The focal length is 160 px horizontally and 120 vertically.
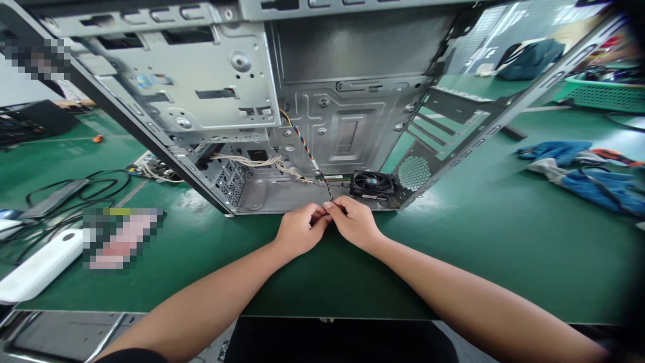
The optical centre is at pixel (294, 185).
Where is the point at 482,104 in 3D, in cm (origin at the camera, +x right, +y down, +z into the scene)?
(21.5, -12.3, 18.1)

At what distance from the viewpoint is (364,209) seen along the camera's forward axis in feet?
0.866

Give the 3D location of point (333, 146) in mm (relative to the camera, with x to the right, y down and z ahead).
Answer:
(87, -119, 367)

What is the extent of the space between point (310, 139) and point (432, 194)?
0.350 metres

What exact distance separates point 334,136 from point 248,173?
0.264 metres

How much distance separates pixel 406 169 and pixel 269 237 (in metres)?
0.340

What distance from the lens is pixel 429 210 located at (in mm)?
361

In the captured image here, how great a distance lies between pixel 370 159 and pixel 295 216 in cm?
28.1

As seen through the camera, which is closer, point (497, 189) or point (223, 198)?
point (223, 198)

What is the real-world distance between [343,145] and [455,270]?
33.3 centimetres

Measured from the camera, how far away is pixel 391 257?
0.776ft

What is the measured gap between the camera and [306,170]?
0.444m

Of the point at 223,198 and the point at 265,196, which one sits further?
the point at 265,196

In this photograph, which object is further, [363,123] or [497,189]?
[497,189]

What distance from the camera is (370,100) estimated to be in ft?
0.901

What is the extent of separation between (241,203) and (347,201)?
0.254 metres

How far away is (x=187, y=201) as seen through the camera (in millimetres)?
433

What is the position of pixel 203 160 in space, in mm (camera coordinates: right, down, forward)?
(-149, -52, 255)

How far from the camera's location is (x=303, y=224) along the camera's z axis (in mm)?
264

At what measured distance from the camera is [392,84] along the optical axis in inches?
9.94

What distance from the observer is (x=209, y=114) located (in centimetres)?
16.0
